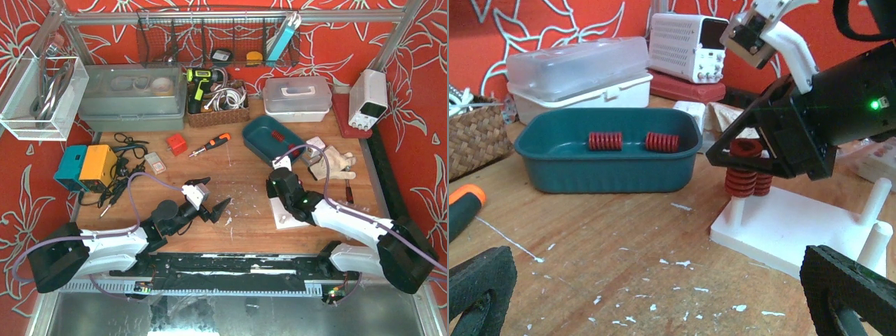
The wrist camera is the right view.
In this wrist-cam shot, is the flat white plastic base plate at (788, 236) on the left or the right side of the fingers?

Right.

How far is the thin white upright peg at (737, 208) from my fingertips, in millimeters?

Around 227 mm.

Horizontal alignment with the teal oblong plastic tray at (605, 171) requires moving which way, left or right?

Left.

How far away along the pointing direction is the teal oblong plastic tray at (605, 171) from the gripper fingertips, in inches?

Around 10.0 in.

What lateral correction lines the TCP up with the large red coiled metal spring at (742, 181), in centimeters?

8.0 cm to the right.

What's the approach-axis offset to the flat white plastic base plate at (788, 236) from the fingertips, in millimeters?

Around 173 mm.

